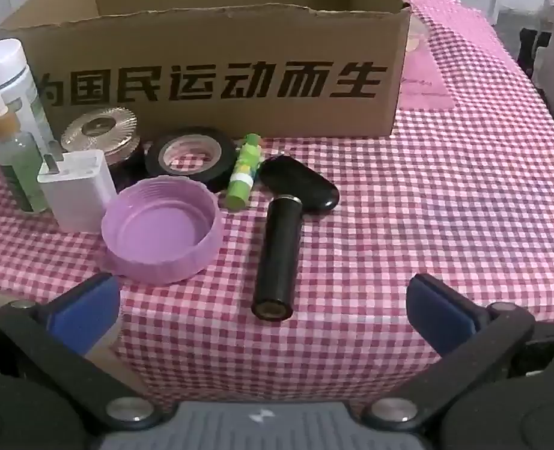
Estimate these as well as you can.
[request] Find the distance between the spot at (126,377) and the camera. Give it in m.
[reply] 0.260
[request] How far does the spot at (238,284) lie from the point of view of this shot (m)?
[reply] 0.259
[request] i need the depth for the spot at (35,294)
Give it in m.
[reply] 0.248
[request] Identify whichever of the spot at (363,336) and the spot at (390,137) lies farther from the camera.
[reply] spot at (390,137)
[request] Camera distance of the spot at (268,32) (m)?
[reply] 0.279
[request] Does the spot at (180,321) sit beyond the 0.43 m mark from the camera?
[reply] No.
[request] Quick check: how far is the spot at (363,336) from the spot at (390,137) (m)?
[reply] 0.177
